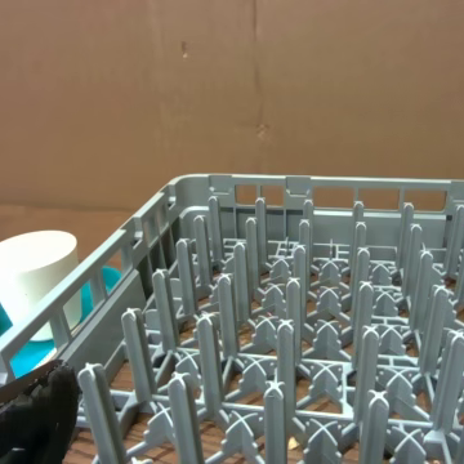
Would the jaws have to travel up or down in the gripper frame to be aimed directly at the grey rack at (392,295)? down
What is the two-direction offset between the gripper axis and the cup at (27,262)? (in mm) 214 left and 104 down
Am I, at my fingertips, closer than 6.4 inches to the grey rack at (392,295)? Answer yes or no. no
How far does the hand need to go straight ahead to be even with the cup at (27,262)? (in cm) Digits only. 24.4
